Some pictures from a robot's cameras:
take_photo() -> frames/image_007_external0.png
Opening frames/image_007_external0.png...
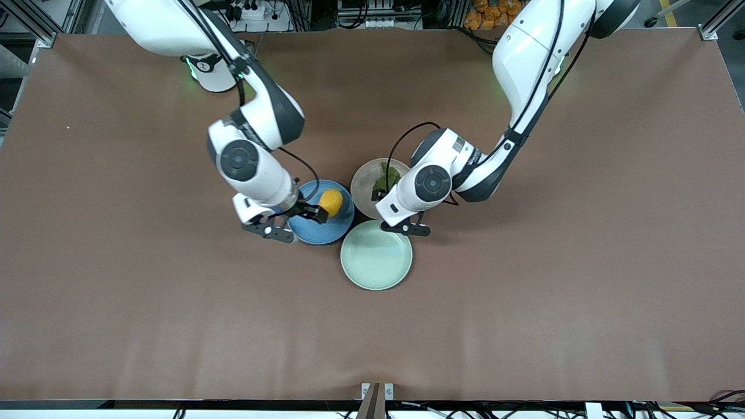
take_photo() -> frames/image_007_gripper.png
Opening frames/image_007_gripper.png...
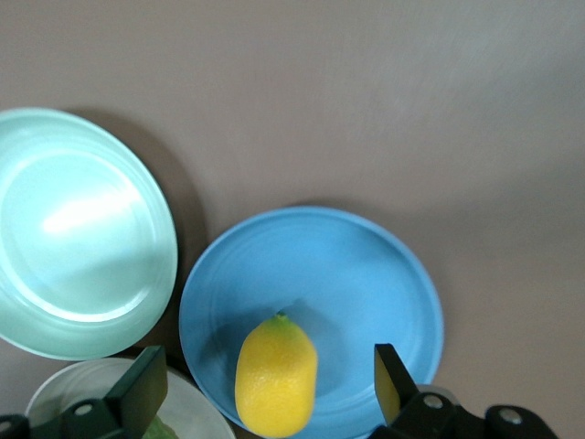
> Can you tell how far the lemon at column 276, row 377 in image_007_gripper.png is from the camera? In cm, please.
22.0 centimetres.
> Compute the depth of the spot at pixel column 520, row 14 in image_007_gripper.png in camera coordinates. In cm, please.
22.3 centimetres.
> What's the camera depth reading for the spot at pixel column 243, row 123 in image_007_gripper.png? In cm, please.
25.3 centimetres.
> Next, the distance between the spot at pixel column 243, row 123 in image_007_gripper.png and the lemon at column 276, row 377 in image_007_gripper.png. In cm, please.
17.2 centimetres.
